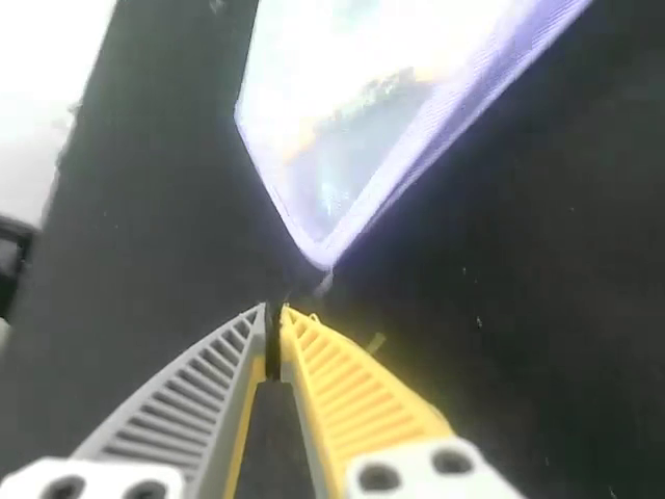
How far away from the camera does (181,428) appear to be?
86 millimetres

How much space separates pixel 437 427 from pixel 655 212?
12.0 cm

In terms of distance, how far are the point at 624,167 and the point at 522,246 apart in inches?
1.68

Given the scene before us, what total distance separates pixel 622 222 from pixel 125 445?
0.163m

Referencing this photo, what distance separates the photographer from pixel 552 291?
0.556 ft

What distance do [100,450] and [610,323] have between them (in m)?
0.153

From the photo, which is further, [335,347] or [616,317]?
[616,317]

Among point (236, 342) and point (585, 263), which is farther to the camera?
point (585, 263)

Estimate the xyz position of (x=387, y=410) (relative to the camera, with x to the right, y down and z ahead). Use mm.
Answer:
(13, 33, 93)

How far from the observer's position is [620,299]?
0.156m

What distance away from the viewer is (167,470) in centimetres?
7.3

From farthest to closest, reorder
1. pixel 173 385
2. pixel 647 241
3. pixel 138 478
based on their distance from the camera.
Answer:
1. pixel 647 241
2. pixel 173 385
3. pixel 138 478

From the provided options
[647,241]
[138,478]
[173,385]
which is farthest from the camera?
[647,241]

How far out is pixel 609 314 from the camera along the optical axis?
157 mm

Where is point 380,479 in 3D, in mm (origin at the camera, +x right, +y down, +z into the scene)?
(9, 38, 76)

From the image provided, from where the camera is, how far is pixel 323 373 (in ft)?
0.343

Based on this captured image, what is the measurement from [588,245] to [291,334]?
0.373 feet

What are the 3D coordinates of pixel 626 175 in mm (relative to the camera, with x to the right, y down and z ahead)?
(104, -23, 162)

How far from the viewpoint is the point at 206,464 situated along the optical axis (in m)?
0.079

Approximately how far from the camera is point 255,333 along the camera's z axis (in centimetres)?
11.9

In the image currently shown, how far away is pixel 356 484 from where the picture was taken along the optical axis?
0.239 feet

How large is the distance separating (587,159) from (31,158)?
155.6cm
